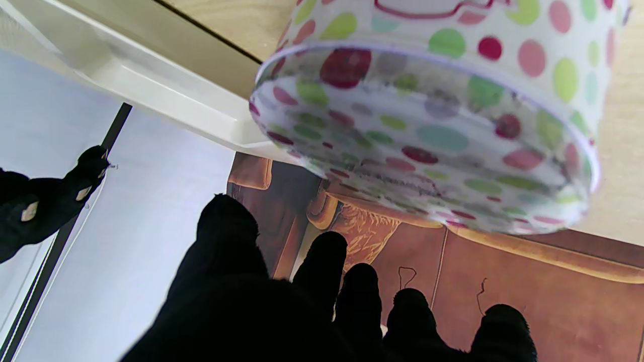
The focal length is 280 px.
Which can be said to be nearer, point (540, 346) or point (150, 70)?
point (150, 70)

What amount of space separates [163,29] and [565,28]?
0.688 feet

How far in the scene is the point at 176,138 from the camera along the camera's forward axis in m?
1.015

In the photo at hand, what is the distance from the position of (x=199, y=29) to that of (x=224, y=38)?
0.069ft

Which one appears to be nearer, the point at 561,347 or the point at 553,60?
the point at 553,60

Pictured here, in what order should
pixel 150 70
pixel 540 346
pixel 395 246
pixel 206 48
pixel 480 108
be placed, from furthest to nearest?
pixel 395 246 → pixel 540 346 → pixel 150 70 → pixel 206 48 → pixel 480 108

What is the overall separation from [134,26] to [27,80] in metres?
0.922

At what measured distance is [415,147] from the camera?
85mm

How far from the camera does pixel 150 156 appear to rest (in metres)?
0.970

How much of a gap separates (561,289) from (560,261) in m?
0.051

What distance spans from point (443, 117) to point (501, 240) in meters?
0.639

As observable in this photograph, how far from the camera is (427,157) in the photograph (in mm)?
89

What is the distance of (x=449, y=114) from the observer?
0.064m

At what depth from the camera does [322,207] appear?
0.949 metres

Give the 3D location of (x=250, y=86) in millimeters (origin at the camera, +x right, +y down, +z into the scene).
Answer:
(-60, -74, 210)

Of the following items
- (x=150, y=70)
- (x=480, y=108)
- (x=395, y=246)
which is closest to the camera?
(x=480, y=108)

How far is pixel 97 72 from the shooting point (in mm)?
357

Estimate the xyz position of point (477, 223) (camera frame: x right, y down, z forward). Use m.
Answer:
(0.073, 0.020, 0.135)

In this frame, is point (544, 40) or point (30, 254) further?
point (30, 254)

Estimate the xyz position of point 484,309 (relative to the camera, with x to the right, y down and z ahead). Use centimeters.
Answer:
(32.6, 26.8, 57.5)

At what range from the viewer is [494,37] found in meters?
0.063

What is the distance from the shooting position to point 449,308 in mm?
624

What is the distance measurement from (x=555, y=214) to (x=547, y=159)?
0.110 ft
